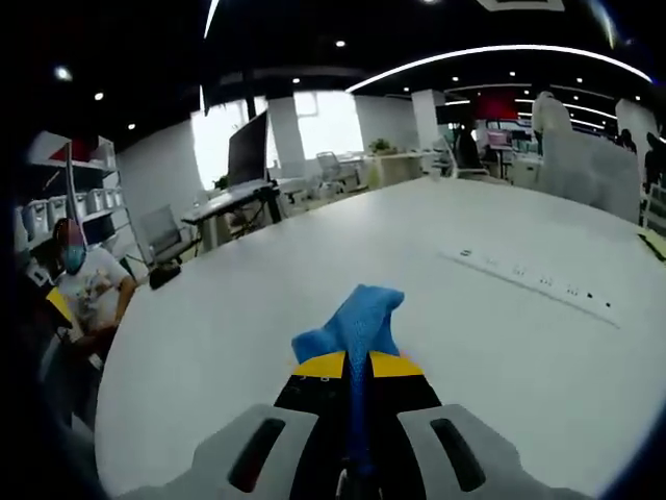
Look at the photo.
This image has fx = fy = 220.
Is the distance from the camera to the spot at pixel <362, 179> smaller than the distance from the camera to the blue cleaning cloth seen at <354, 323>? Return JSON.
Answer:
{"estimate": false}
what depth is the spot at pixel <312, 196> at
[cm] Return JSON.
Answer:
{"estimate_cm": 436.4}
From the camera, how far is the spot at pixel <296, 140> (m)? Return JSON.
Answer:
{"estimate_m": 4.203}
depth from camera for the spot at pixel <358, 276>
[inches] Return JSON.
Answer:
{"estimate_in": 11.4}
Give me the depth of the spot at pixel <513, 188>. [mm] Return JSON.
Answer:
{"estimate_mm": 602}
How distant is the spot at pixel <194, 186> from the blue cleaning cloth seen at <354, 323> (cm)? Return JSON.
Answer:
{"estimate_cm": 450.4}
